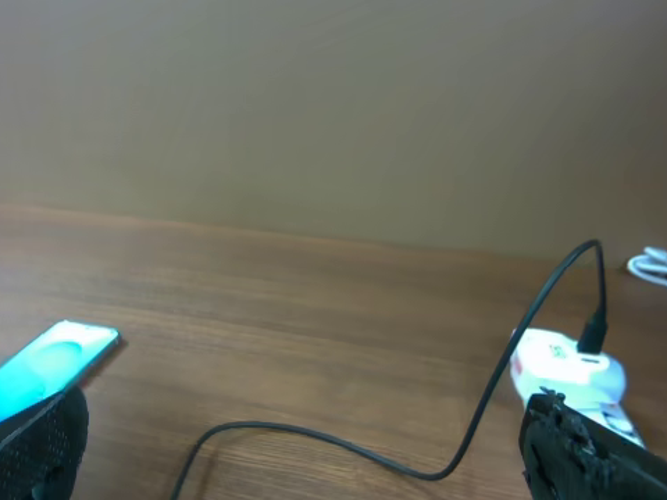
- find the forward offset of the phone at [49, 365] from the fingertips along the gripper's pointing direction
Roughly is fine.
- Around 22 centimetres to go.
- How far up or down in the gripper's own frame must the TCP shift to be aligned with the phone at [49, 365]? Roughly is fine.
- You'd move 17 centimetres down.
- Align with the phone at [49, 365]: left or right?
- For the phone at [49, 365], it's left.
